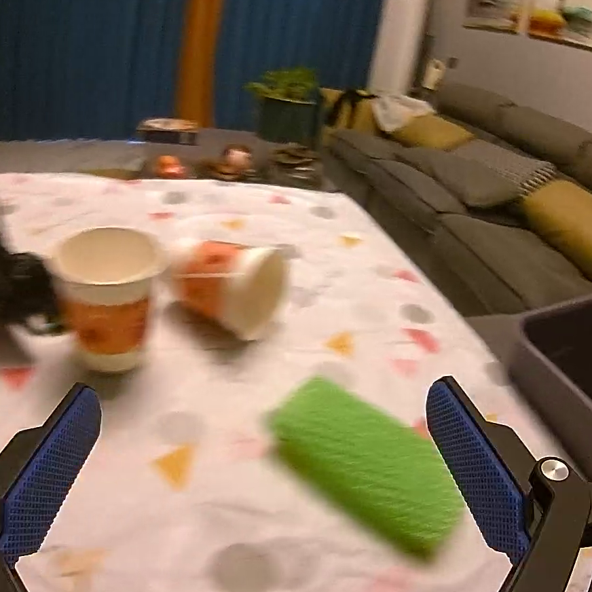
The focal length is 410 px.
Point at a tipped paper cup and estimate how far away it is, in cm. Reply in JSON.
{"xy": [232, 286], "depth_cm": 27.5}
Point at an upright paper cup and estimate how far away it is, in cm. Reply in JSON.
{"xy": [110, 296], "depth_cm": 21.5}
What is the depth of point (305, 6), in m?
2.73
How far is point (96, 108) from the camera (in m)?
2.76
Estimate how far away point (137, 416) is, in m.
0.23
